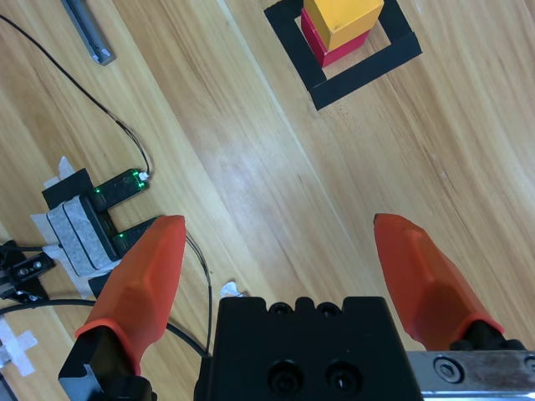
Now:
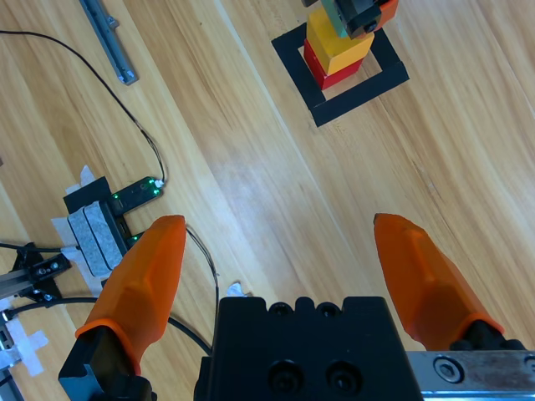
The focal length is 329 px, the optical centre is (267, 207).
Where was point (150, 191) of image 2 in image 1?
[135, 185]
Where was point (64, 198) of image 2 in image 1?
[43, 192]
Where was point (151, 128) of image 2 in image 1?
[133, 114]
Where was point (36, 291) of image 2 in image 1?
[19, 293]
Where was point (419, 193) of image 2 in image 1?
[430, 183]
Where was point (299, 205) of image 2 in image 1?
[298, 198]
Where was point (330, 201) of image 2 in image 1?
[332, 193]
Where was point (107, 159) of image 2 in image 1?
[86, 150]
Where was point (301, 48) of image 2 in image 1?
[298, 19]
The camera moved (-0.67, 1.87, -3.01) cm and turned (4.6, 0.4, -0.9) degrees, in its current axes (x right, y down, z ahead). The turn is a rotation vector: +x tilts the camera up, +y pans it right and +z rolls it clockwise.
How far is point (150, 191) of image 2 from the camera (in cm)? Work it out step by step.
In image 1: (135, 185)
Lens distortion: small
Corrected for the turn = (135, 185) rotated by (-4.6, -0.4, 0.9) degrees = (133, 209)
Parallax in y = 209 − 191 = 18 px
Pixels from centre = 209 − 207 = 2 px
Depth = (focal length × move down − pixels from centre × move ahead) ÷ parallax = (329 × 1.87 − 2 × (-3.01)) ÷ 18 = (615.23 − (-6.02)) ÷ 18 = 621.25 ÷ 18 = 34.5 cm
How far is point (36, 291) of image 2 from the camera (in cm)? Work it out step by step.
In image 1: (19, 293)
Lens distortion: small
Corrected for the turn = (19, 293) rotated by (-4.6, -0.4, 0.9) degrees = (8, 318)
Parallax in x = 8 − 36 = -28 px
Pixels from centre = 8 − 267 = -259 px
Depth = (focal length × move right − pixels from centre × move ahead) ÷ parallax = (329 × (-0.67) − (-259) × (-3.01)) ÷ (-28) = (-220.43 − 779.59) ÷ (-28) = -1000.02 ÷ (-28) = 35.7 cm
